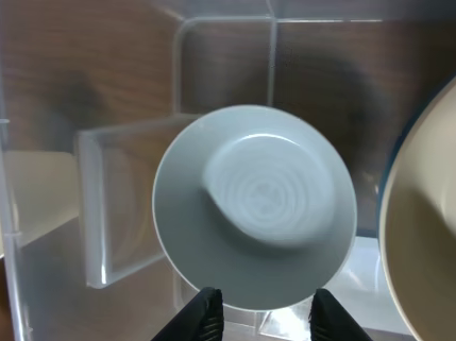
- the container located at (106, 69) offset left or right of the fingertips: Left by 12.6 centimeters.
- the container distance to camera: 27.4 centimeters.
- the container up/down from approach axis (gripper frame): Up by 4.5 centimeters.
